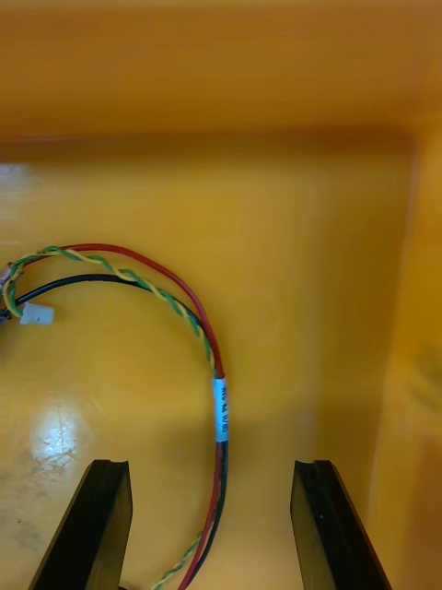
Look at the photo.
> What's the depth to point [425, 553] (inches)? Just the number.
4.4
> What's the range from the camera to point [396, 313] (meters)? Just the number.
0.117
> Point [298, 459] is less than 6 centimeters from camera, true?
No.
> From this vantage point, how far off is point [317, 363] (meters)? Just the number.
0.121
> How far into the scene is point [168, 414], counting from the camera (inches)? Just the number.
4.9
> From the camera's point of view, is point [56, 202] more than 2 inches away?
Yes.
